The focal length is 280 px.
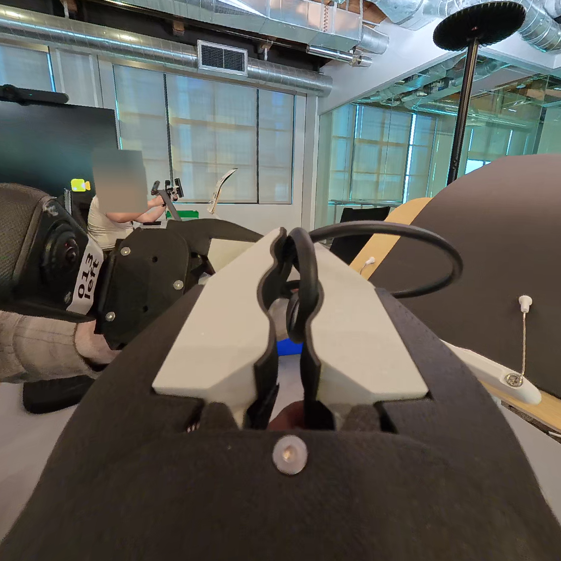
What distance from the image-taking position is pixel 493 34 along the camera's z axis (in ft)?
4.465

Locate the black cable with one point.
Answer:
(454,258)

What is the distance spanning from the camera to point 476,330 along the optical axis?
0.294 metres

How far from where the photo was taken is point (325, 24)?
292.6 centimetres

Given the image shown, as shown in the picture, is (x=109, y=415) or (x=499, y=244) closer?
(x=109, y=415)

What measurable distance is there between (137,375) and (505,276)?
37.1cm

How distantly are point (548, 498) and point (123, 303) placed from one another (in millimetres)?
485

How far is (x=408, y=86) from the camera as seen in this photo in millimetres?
4123

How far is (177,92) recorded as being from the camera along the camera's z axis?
4.448m

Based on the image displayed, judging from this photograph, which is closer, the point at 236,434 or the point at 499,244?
the point at 236,434

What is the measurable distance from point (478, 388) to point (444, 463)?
0.078ft

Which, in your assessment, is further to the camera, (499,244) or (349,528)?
(499,244)

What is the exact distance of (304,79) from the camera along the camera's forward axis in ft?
14.174

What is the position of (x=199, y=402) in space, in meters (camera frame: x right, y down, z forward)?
(-0.018, 0.026, 0.065)

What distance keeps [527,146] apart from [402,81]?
8.215 feet

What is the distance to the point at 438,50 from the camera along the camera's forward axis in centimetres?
269.8

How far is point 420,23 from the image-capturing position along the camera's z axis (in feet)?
9.012

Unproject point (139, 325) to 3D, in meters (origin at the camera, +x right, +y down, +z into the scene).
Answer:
(-0.082, 0.024, 0.169)
